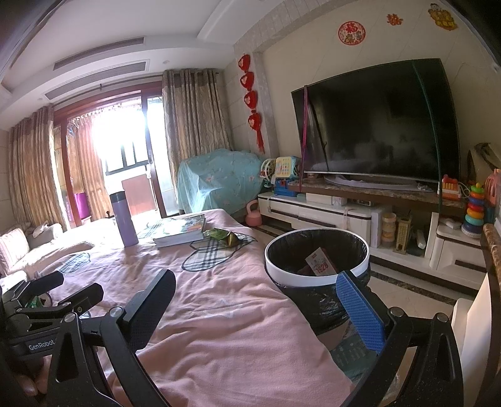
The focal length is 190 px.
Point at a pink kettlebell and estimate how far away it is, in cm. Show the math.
Pixel: (253, 219)
Edges: (253, 200), (253, 226)
Size in pixels = 226 - 200 = 26 px
Physical size: about 25.4 cm
Depth = focal length * physical size / size in pixels = 190 * 25.4 / 26 = 185.6 cm
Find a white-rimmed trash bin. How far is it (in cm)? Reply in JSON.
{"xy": [313, 294], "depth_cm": 25.9}
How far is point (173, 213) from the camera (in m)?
2.589
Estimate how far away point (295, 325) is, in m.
0.220
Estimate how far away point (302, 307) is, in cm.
26.5
